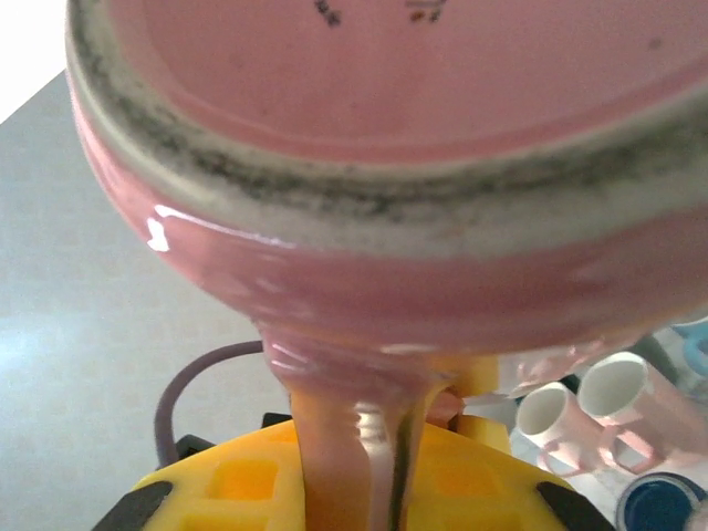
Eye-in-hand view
Along the viewing direction, how far away is pixel (550, 417) in cm? Number only. Answer: 54.3
Pixel (147, 449) or pixel (361, 198), farther from camera? Answer: pixel (147, 449)
What's the distance from my viewpoint to pixel (298, 492) in cm? Number only. Answer: 6.1
